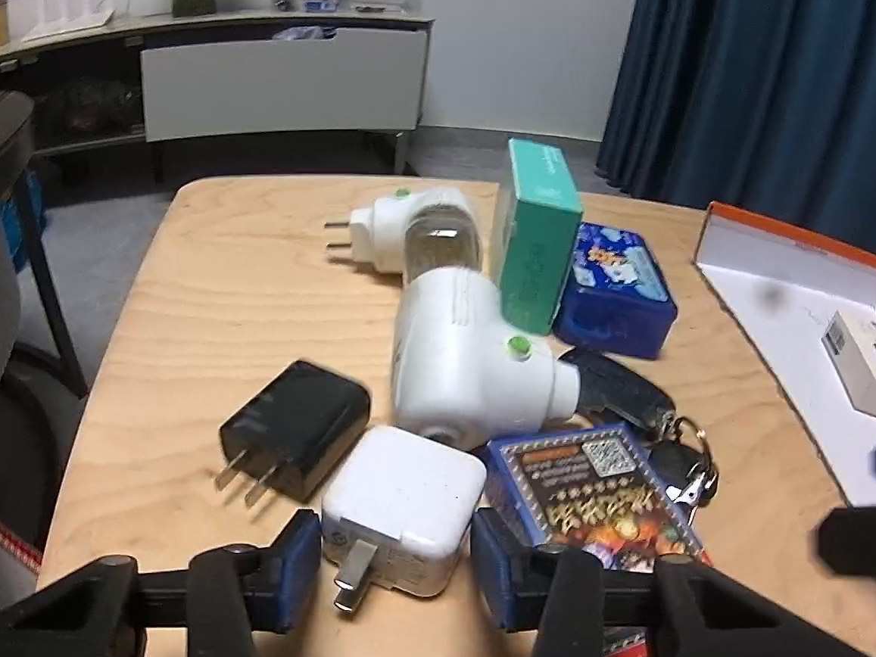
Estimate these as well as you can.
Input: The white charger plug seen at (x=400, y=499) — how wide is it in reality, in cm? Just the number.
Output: 3.9
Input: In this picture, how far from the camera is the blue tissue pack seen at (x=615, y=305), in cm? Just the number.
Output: 25.4
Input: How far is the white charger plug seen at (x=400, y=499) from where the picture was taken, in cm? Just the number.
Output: 15.1
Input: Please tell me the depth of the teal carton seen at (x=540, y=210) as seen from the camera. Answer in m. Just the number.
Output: 0.232
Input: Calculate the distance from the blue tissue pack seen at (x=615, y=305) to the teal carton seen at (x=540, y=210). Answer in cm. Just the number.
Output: 6.1
